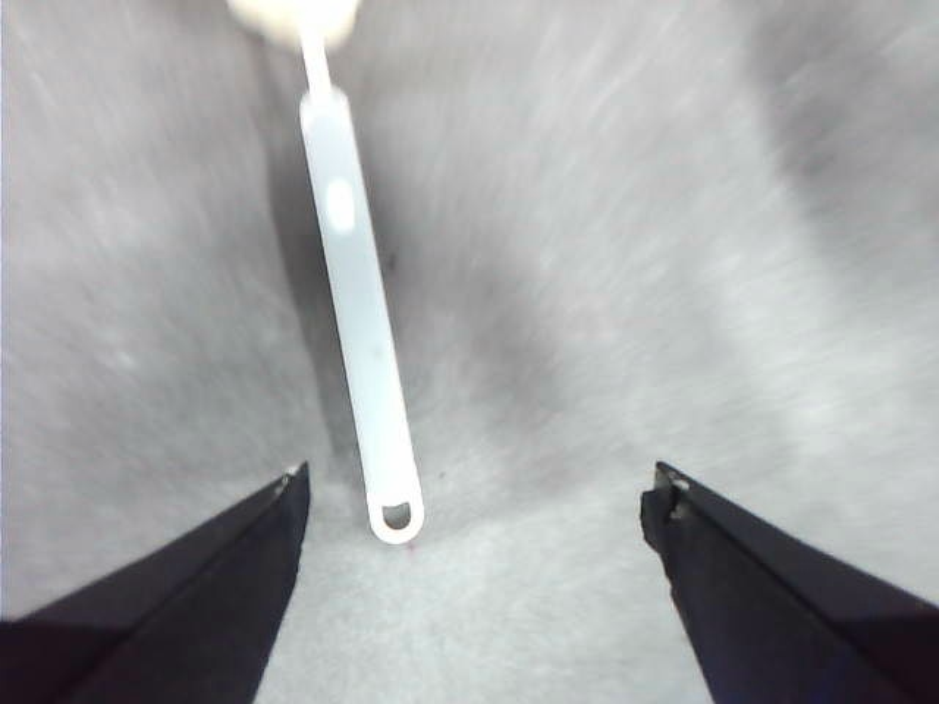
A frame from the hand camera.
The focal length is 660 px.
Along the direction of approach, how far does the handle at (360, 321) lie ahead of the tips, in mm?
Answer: about 122 millimeters
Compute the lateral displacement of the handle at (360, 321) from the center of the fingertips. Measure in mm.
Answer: 45 millimeters to the left
